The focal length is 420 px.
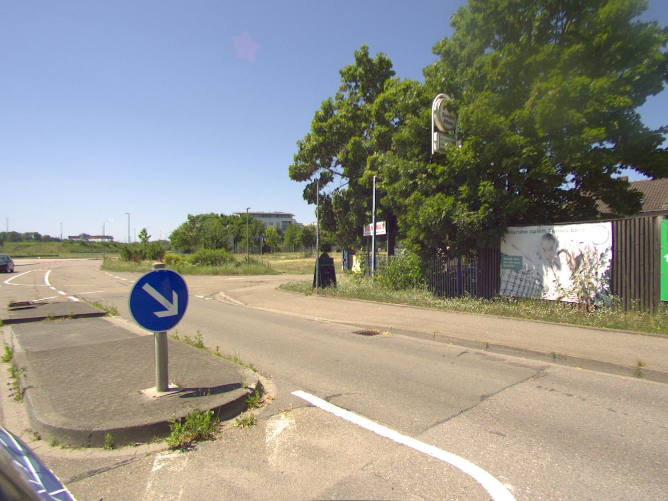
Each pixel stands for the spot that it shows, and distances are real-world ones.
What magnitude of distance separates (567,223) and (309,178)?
1305cm

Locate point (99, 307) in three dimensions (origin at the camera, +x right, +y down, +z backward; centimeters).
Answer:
(-694, 165, -1272)

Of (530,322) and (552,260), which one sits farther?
(552,260)

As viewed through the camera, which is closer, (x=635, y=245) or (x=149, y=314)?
(x=635, y=245)

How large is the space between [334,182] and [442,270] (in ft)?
32.5

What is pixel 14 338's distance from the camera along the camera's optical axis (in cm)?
808

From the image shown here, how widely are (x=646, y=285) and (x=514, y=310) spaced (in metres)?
2.56

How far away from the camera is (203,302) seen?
14737 mm

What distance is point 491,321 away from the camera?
8.47 m

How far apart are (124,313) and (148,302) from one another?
8.43 feet

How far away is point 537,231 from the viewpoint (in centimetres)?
952

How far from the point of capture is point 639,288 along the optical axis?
310 inches

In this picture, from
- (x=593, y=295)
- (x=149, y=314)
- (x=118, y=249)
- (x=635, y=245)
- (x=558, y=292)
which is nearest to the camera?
(x=635, y=245)

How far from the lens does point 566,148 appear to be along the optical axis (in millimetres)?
8884

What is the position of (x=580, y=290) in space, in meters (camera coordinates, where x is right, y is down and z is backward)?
(5.33, 0.84, -8.75)

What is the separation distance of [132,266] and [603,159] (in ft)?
140

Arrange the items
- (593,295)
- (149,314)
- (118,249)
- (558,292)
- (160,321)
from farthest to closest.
(118,249) > (149,314) > (160,321) > (558,292) > (593,295)

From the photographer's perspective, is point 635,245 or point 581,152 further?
point 581,152

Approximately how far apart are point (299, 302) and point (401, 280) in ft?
11.2

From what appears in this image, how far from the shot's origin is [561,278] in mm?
9012

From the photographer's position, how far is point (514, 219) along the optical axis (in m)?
9.73

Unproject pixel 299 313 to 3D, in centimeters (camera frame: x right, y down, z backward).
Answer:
(-91, 165, -1120)

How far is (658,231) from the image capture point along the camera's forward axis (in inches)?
299
